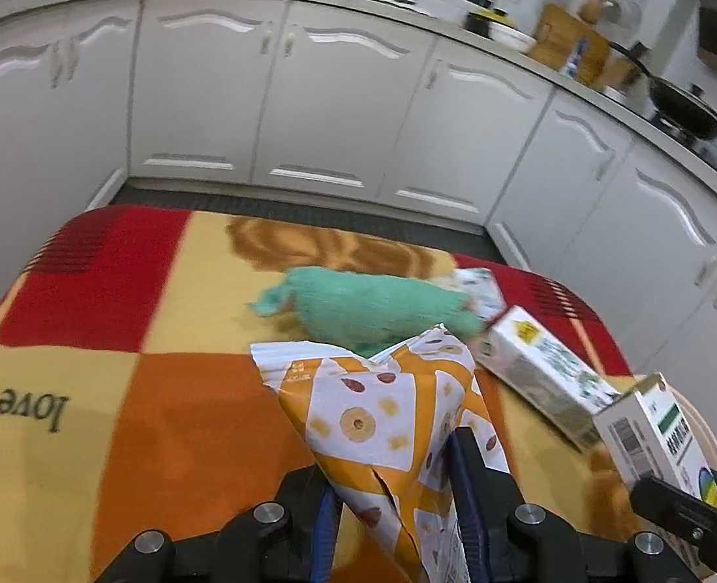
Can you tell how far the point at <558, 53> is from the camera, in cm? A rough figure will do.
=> 121cm
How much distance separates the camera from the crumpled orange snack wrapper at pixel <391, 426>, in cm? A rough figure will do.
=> 10cm
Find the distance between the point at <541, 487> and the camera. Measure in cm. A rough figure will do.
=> 22cm
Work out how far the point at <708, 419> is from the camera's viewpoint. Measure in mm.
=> 561mm
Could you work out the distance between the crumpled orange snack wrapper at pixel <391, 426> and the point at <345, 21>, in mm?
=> 1246mm
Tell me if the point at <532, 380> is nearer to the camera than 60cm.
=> Yep
